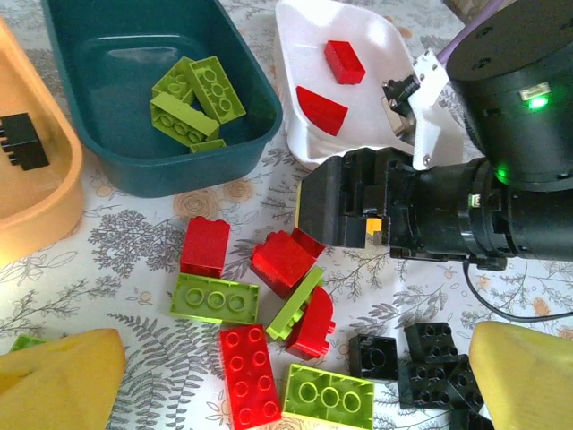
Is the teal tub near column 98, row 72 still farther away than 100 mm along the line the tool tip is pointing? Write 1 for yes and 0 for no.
1

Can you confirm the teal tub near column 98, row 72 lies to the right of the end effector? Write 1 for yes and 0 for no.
0

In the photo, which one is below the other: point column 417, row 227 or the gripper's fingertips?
The gripper's fingertips

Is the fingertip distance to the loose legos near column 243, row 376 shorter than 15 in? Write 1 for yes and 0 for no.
1

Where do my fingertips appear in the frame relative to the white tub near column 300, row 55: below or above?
Below

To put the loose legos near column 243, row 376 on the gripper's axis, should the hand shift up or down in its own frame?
Down

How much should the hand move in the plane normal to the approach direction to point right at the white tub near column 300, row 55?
Right 0.011 m; up 0.062 m

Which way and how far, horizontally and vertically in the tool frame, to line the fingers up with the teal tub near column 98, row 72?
Left 0.201 m; up 0.049 m

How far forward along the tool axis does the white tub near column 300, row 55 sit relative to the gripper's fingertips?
0.439 m

